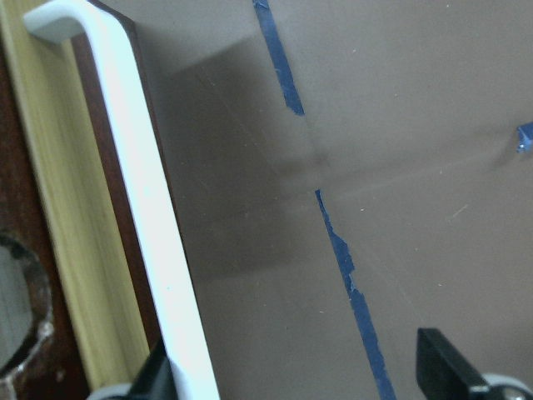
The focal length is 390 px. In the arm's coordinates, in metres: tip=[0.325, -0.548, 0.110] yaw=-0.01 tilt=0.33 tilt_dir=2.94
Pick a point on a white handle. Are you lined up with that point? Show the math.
White handle: at (58, 20)
Going straight down, the gripper lands at: (337, 279)
Offset right in the picture: about -0.089 m
Offset up in the picture: about 0.133 m
Picture right, in the arm's axes = (cos(yaw), sin(yaw)) = (cos(-0.01), sin(-0.01)) = (1.000, -0.010)
Picture up, in the arm's axes = (-sin(yaw), cos(yaw)) = (0.010, 1.000)
Move = offset right * picture right + offset up * picture up = -0.089 * (1.000, -0.010) + 0.133 * (0.010, 1.000) = (-0.088, 0.134) m
New position = tip + move = (0.325, -0.548) + (-0.088, 0.134) = (0.237, -0.414) m
Distance to move = sqrt((-0.088)^2 + 0.134^2) = 0.160 m
Lined up (within 0.02 m)? 0.160 >= 0.02, so no
